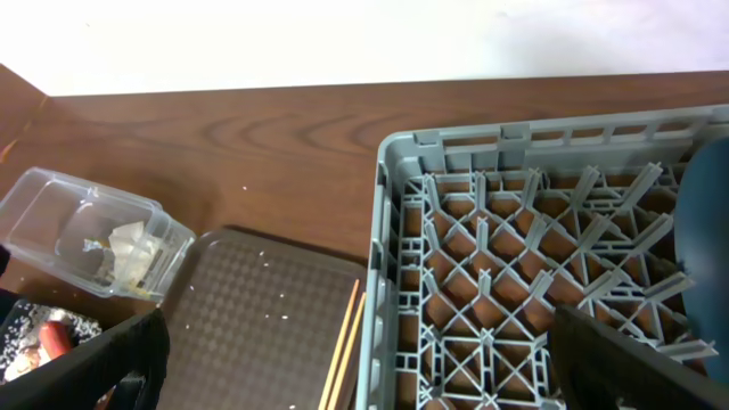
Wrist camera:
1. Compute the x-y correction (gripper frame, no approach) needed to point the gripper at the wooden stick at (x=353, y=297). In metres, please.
Left by 0.011 m / down by 0.225 m
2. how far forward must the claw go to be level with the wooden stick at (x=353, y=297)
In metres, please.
0.295 m
